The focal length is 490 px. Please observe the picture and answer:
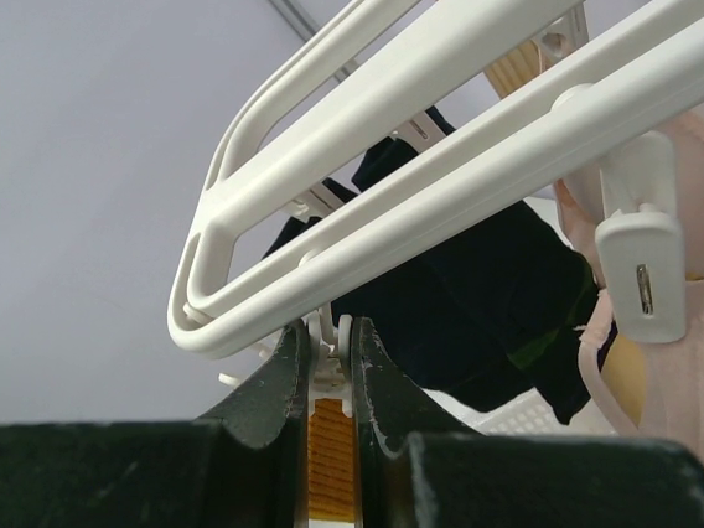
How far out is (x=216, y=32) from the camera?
2.568 feet

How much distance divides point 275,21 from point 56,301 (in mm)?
594

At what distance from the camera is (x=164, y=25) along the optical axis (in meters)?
0.750

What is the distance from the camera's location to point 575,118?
0.097 m

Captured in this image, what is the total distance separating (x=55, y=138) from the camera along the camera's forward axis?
2.389ft

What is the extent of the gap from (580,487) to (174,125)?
0.857 meters

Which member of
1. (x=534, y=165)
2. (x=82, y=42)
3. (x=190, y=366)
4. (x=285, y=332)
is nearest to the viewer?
(x=534, y=165)

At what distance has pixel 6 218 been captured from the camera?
0.728 m

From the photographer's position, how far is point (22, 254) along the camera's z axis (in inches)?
29.54

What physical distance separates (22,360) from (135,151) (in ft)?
1.290

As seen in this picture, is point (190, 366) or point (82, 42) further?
point (190, 366)

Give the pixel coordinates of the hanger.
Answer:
(448,78)

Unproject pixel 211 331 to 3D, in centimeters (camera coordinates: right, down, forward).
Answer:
(-4.3, 2.0, 14.7)

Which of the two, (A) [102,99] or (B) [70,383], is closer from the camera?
(A) [102,99]

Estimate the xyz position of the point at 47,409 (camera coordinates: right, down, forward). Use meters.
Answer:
(-0.529, 0.253, 0.832)

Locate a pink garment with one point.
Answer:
(695, 383)

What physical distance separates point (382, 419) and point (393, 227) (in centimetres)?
5.4

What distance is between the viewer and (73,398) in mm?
845

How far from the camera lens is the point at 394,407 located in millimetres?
82

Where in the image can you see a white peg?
(326,388)
